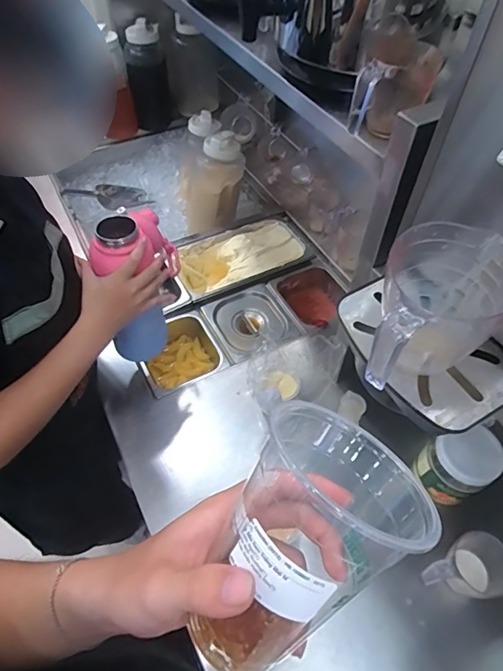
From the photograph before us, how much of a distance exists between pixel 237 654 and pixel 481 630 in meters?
0.540

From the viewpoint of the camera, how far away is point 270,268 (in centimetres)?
102.1

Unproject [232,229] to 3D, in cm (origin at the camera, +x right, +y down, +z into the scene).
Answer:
(-4.5, -25.3, 107.9)

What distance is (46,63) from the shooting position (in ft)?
1.956

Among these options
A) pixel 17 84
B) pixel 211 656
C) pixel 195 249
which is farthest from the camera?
pixel 195 249

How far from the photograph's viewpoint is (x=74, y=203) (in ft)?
3.951

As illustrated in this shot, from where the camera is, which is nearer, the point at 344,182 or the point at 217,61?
the point at 344,182

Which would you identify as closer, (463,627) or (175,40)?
(463,627)

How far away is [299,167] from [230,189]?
0.178m

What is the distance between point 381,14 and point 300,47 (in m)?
0.104

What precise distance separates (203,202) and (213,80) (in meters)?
0.476

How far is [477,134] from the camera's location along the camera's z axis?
441mm

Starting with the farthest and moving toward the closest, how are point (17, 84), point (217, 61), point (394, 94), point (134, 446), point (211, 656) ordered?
point (217, 61), point (134, 446), point (17, 84), point (394, 94), point (211, 656)

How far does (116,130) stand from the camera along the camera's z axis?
126.5 centimetres

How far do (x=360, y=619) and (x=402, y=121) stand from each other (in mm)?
634

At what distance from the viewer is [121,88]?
1.180 meters

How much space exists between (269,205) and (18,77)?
68.0cm

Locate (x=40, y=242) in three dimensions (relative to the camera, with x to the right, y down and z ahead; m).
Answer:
(-0.285, -0.127, 0.611)

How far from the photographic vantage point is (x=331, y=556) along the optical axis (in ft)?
0.864

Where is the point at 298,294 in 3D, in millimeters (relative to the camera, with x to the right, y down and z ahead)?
(111, -96, 1066)

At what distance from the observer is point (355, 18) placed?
21.57 inches

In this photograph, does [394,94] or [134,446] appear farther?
[134,446]

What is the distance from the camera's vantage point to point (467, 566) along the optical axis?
26.39 inches
